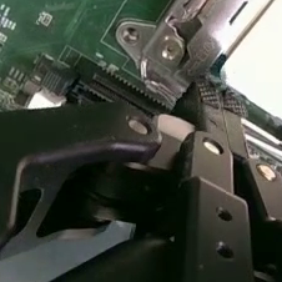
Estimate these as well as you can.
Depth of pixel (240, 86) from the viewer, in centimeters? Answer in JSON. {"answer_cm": 15.6}
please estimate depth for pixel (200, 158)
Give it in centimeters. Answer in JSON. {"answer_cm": 11.0}
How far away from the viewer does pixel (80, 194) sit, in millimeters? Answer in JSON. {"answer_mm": 107}
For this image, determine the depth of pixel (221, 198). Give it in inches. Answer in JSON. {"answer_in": 3.8}
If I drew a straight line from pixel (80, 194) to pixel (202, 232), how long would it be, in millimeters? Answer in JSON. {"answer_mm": 33}
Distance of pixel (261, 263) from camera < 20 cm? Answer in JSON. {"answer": true}
